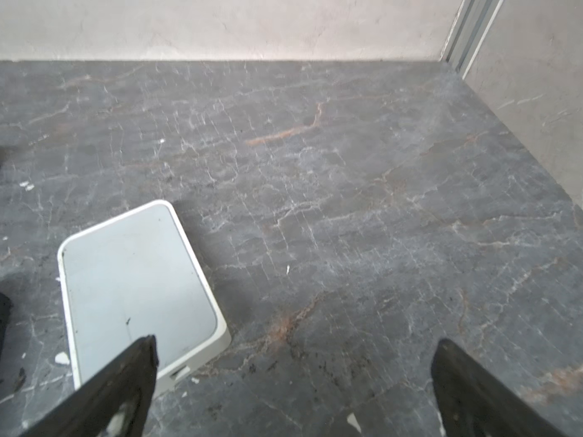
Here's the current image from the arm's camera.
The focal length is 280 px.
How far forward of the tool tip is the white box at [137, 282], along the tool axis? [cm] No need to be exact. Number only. 6
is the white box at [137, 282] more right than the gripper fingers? No.
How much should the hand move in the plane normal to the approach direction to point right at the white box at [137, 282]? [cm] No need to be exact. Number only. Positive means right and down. (-9, 3)
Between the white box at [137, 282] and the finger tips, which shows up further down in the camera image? The finger tips.
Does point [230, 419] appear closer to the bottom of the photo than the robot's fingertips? Yes.
